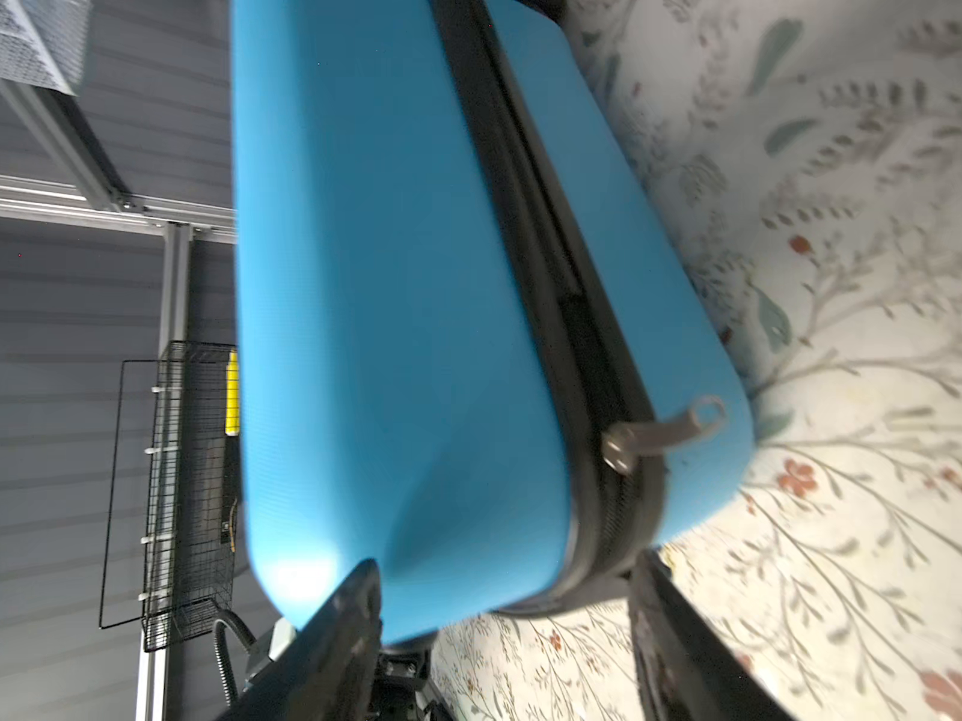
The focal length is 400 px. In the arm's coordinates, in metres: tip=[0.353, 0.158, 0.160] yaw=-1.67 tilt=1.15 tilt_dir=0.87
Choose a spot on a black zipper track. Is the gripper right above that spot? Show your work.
Black zipper track: at (585, 358)
Going straight down, the gripper lands at: (827, 493)
Error right in the picture ~ -0.022 m
Error up in the picture ~ 0.051 m
Picture right, in the arm's axes = (cos(yaw), sin(yaw)) = (cos(-1.67), sin(-1.67)) = (-0.099, -0.995)
Picture up, in the arm's axes = (-sin(yaw), cos(yaw)) = (0.995, -0.099)
Move = error right * picture right + error up * picture up = -0.022 * (-0.099, -0.995) + 0.051 * (0.995, -0.099) = (0.053, 0.017) m
Goal = tip + move = (0.353, 0.158) + (0.053, 0.017) = (0.406, 0.175) m
Distance to move = sqrt(0.053**2 + 0.017**2) = 0.056 m
Lined up (within 0.02 m)? 0.056 >= 0.02, so no
